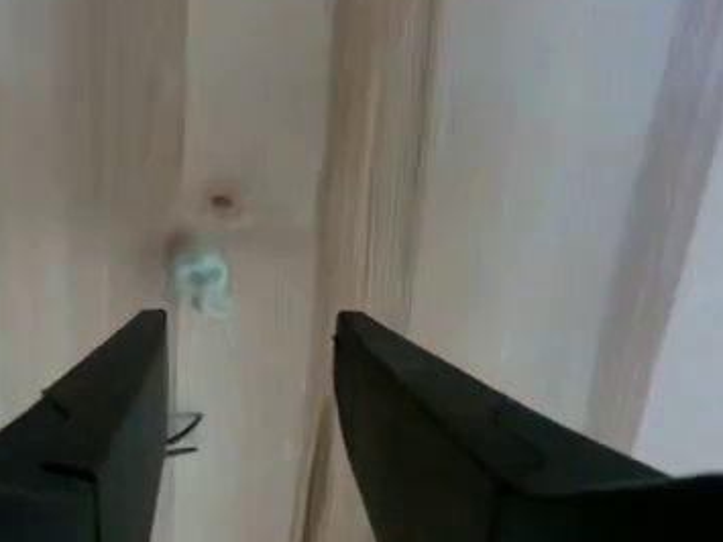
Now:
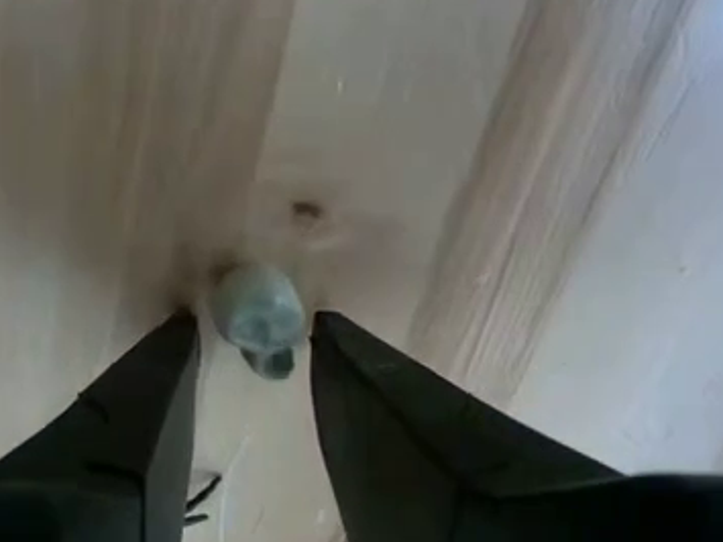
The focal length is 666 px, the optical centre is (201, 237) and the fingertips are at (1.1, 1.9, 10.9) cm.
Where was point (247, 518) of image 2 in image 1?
[230, 449]
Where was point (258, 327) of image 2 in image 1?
[194, 277]
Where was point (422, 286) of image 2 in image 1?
[313, 248]
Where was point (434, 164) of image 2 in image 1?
[300, 163]
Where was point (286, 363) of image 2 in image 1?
[227, 310]
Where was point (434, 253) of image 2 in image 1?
[315, 223]
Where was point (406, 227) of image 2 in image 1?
[293, 209]
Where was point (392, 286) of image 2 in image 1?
[291, 250]
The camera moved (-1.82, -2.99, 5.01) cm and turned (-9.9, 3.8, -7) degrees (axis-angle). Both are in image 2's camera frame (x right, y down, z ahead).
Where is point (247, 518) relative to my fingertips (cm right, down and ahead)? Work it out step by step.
Same point in image 1: (230, 449)
Lens distortion: small
Without the rotation = (230, 449) rotated by (9.9, -3.8, 7) degrees = (167, 327)
Shift in y = 327 - 518 = -191 px
Pixels from centre = 327 - 237 = 90 px
Depth = (focal length · move down - pixels from centre · move ahead) / shift = (666 · (-2.99) - 90 · 5.01) / (-191) = (-1991.34 - 450.9) / (-191) = -2442.24 / (-191) = 12.8 cm
Right of the camera = (x - centre x) · depth / focal length = (247 - 201) · 12.8 / 666 = 0.9 cm
Down from the camera = (y - centre y) · depth / focal length = (518 - 237) · 12.8 / 666 = 5.4 cm
From the fingertips = (right, down, depth) - fingertips = (0.9, 5.4, 12.8) - (1.1, 1.9, 10.9) = (-0.2, 3.5, 1.9) cm
Is that point where the fingertips would close? no
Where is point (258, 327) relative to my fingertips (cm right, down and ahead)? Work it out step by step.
Same point in image 1: (194, 277)
Lens distortion: small
Without the rotation = (194, 277) rotated by (9.9, -3.8, 7) degrees = (152, 158)
Shift in y = 158 - 327 = -169 px
Pixels from centre = 158 - 237 = -79 px
Depth = (focal length · move down - pixels from centre · move ahead) / shift = (666 · (-2.99) - (-79) · 5.01) / (-169) = (-1991.34 - (-395.79)) / (-169) = -1595.55 / (-169) = 9.4 cm
Right of the camera = (x - centre x) · depth / focal length = (258 - 201) · 9.4 / 666 = 0.8 cm
Down from the camera = (y - centre y) · depth / focal length = (327 - 237) · 9.4 / 666 = 1.3 cm
From the fingertips = (right, down, depth) - fingertips = (0.8, 1.3, 9.4) - (1.1, 1.9, 10.9) = (-0.3, -0.6, -1.5) cm
Is that point where the fingertips would close? maybe
